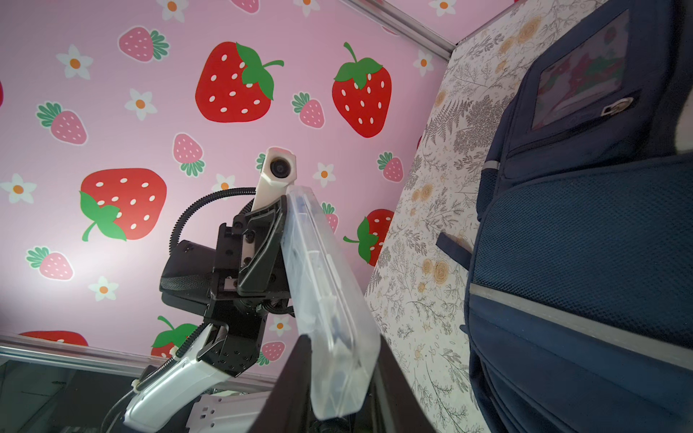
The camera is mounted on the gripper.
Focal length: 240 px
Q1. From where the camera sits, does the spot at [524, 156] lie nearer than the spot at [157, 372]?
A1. Yes.

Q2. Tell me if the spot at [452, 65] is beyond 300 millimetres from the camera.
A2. Yes.

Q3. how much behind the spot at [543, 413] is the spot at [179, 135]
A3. The gap is 433 millimetres.

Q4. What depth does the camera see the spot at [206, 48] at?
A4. I'd estimate 565 millimetres.

